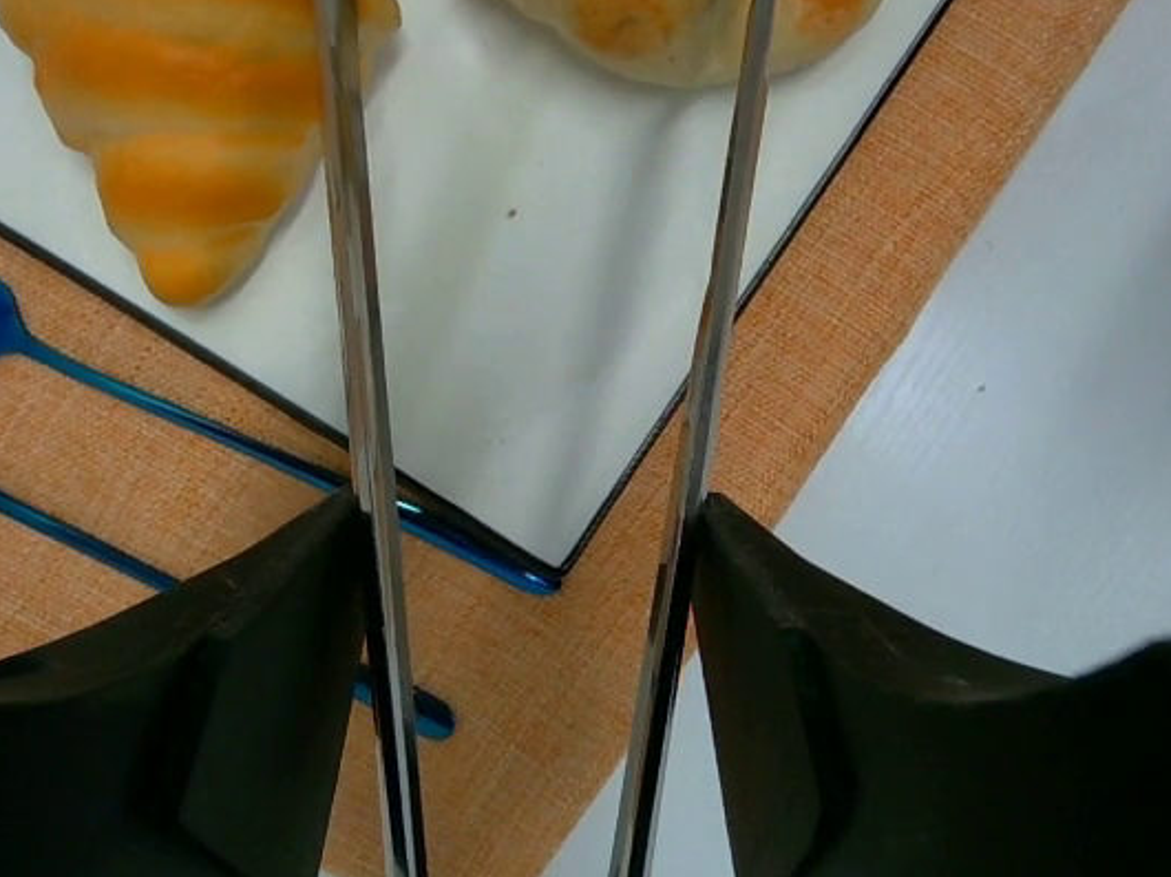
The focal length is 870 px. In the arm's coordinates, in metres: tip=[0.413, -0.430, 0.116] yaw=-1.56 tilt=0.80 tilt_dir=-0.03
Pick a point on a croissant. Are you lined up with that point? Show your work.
Croissant: pixel (188, 69)
Spot straight below the gripper: (530, 454)
Offset right in the image: about -0.068 m
Offset up in the image: about 0.084 m
Image right, in the arm's axes = (cos(yaw), sin(yaw)) = (cos(-1.56), sin(-1.56)) = (0.011, -1.000)
Image up, in the arm's axes = (-sin(yaw), cos(yaw)) = (1.000, 0.011)
Move = offset right * image right + offset up * image up = -0.068 * (0.011, -1.000) + 0.084 * (1.000, 0.011) = (0.083, 0.069) m
Target = tip + move = (0.413, -0.430) + (0.083, 0.069) = (0.496, -0.361) m
Length of the move = sqrt(0.083^2 + 0.069^2) = 0.108 m
Lined up (within 0.02 m)? 0.108 >= 0.02, so no
